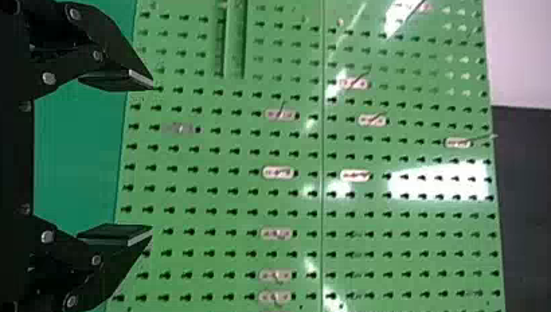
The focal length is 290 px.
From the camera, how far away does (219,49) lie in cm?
84.9

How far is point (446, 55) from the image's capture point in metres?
0.921

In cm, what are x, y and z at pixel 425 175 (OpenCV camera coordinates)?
(44.8, 5.8, 86.2)

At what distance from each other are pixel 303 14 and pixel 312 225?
0.632 m

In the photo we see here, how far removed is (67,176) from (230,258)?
1.560 ft

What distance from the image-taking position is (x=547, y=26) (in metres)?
1.148

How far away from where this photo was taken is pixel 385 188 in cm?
84.2

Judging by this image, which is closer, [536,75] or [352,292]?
[352,292]

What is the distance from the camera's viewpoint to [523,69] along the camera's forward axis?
1.110 meters

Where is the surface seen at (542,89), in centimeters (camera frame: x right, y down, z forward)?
(102.9, -25.6, 110.8)

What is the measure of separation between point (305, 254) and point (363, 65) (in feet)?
1.926

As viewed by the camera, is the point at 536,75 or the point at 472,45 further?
the point at 536,75

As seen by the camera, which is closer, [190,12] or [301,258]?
[301,258]

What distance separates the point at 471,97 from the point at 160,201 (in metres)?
0.986

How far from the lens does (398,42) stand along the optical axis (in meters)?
0.908

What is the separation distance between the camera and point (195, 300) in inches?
29.64

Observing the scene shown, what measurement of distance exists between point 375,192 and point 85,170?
79.9 cm

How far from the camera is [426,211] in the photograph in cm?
84.7

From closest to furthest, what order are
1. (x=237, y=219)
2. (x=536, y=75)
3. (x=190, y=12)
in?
(x=237, y=219) → (x=190, y=12) → (x=536, y=75)

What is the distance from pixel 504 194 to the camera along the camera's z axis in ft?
3.116

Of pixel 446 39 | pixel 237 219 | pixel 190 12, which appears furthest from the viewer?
pixel 446 39

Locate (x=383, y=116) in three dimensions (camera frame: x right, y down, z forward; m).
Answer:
(0.325, -0.119, 0.870)

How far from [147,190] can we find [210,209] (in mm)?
179
